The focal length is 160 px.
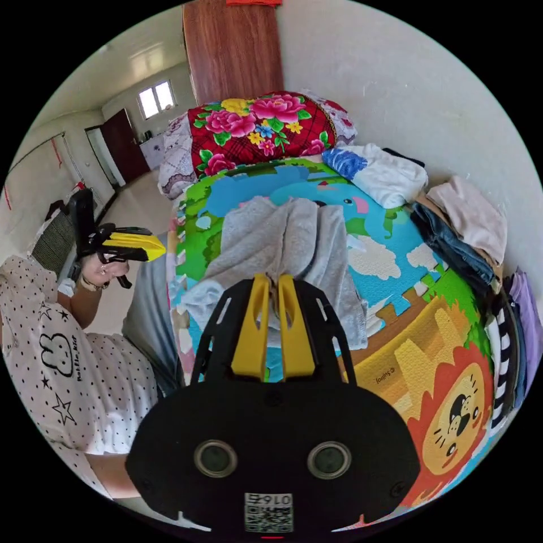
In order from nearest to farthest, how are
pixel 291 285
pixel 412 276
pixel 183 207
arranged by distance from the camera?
pixel 291 285, pixel 412 276, pixel 183 207

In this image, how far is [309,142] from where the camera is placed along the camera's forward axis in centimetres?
58.3

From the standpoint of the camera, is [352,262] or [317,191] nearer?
[352,262]

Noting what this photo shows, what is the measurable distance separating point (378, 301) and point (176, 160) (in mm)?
815

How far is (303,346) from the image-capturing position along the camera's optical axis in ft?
0.223

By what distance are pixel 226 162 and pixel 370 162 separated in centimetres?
56.4

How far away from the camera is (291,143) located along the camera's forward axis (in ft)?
1.874

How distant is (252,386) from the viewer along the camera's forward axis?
0.160 ft

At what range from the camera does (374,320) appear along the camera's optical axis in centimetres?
22.8

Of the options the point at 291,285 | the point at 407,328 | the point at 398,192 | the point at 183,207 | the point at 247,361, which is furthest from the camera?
the point at 183,207

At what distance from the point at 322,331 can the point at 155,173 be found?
4552 mm

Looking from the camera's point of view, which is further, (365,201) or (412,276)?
(365,201)

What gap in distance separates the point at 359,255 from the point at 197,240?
15.40 inches

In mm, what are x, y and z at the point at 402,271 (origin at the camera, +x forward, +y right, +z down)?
(279, 280, -11)

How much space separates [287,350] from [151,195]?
3219 mm

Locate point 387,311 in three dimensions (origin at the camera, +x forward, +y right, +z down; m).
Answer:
(0.236, 0.203, 0.061)

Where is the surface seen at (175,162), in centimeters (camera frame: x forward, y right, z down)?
(47.9, -39.6, -46.3)

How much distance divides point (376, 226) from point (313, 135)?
1.899 ft

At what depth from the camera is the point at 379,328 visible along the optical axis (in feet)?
0.722

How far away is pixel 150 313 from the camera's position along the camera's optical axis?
0.392 m

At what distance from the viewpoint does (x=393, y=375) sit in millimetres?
177

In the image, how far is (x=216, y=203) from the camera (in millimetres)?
458

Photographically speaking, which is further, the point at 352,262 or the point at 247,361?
the point at 352,262
